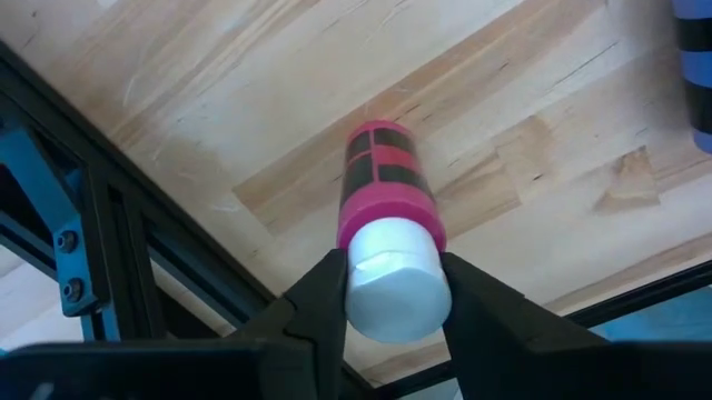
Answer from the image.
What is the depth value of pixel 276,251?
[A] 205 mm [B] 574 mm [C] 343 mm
A
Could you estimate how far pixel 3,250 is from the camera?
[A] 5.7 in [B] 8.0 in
B
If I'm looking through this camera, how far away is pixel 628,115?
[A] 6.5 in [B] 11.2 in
A
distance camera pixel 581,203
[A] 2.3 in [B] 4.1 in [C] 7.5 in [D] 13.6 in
C
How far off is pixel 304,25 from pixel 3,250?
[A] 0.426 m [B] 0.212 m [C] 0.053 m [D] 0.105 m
B
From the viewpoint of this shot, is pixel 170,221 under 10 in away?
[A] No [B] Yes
B
